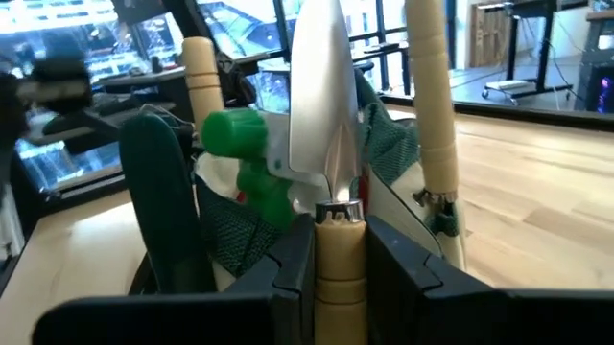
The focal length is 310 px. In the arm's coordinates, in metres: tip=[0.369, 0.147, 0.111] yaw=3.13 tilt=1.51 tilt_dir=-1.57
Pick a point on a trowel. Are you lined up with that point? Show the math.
Trowel: at (326, 144)
Spot straight below the gripper: (343, 225)
Gap right in the image: about 0.000 m
Gap up in the image: about 0.005 m
Image right, in the arm's axes = (cos(yaw), sin(yaw)) = (cos(3.13), sin(3.13)) = (-1.000, 0.012)
Image up, in the arm's axes = (-sin(yaw), cos(yaw)) = (-0.012, -1.000)
Move = gap right * image right + gap up * image up = 0.000 * (-1.000, 0.012) + 0.005 * (-0.012, -1.000) = (0.000, -0.005) m
Goal = tip + move = (0.369, 0.147) + (0.000, -0.005) = (0.369, 0.142) m
Distance to move = sqrt(0.000^2 + (-0.005)^2) = 0.005 m
Lined up (within 0.02 m)? 0.005 < 0.02, so yes
